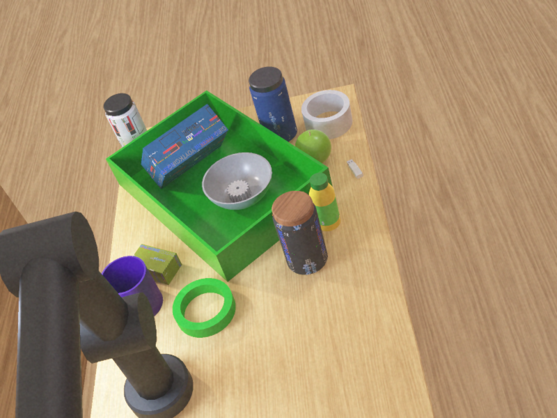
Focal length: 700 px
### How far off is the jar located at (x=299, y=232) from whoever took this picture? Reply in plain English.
Around 1.10 m.

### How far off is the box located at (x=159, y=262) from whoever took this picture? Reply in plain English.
Around 1.23 m.

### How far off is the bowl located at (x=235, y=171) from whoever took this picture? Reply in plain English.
Around 1.37 m.

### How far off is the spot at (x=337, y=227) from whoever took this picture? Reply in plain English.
Around 1.25 m.

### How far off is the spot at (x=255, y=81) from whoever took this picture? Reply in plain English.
Around 1.33 m.

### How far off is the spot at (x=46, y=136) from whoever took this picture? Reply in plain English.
Around 2.72 m.

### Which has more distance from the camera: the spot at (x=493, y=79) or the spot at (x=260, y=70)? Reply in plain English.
I think the spot at (x=493, y=79).

